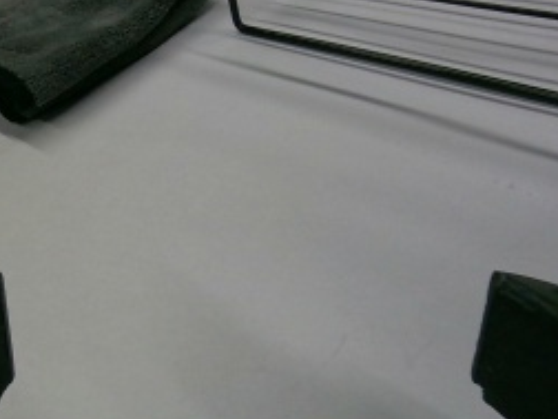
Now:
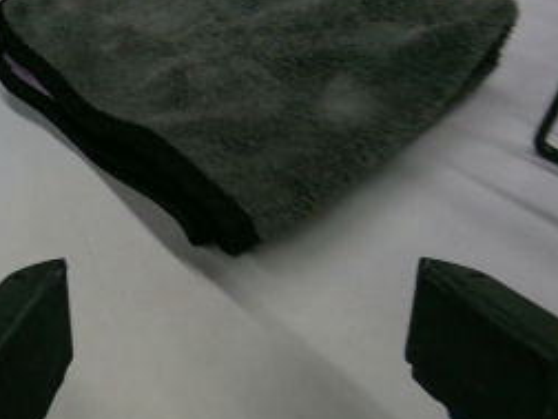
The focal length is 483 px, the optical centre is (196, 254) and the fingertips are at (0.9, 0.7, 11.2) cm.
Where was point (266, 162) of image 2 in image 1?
[42, 54]
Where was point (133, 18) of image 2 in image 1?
out of view
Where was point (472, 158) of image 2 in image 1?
[199, 43]
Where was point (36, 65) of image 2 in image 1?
out of view
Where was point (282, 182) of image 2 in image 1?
[48, 62]
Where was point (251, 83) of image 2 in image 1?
[49, 20]
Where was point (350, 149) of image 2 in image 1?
[95, 38]
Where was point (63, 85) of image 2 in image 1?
out of view
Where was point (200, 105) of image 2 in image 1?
[12, 36]
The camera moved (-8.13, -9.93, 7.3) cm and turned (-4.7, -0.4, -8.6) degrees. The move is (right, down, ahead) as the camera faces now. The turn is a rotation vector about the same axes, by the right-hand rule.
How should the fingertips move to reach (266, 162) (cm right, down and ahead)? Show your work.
Same point in image 1: (42, 54)
Lens distortion: small
Corrected for the turn = (42, 54) rotated by (4.7, 0.4, 8.6) degrees = (75, -15)
Disparity in x = 75 - 266 = -191 px
Pixels from centre = 75 - 196 = -121 px
Depth = (focal length · move right - pixels from centre · move ahead) / disparity = (483 · (-8.13) - (-121) · 7.3) / (-191) = (-3926.79 - (-883.3)) / (-191) = -3043.49 / (-191) = 15.9 cm
Right of the camera = (x - centre x) · depth / focal length = (266 - 196) · 15.9 / 483 = 2.3 cm
Down from the camera = (y - centre y) · depth / focal length = (162 - 254) · 15.9 / 483 = -3.0 cm
Offset = (right, down, depth) - fingertips = (2.3, -3.0, 15.9) - (0.9, 0.7, 11.2) = (1.4, -3.7, 4.7) cm
Between the fingers? no
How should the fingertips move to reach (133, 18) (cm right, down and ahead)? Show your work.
Same point in image 1: out of view, so can't triangulate
Depth by eye ≈ 23.4 cm
Right of the camera = (x - centre x) · depth / focal length = (133 - 196) · 23.4 / 483 = -3.1 cm
Down from the camera = (y - centre y) · depth / focal length = (18 - 254) · 23.4 / 483 = -11.4 cm
Offset = (right, down, depth) - fingertips = (-3.1, -11.4, 23.4) - (0.9, 0.7, 11.2) = (-4.0, -12.1, 12.2) cm
Between the fingers? no
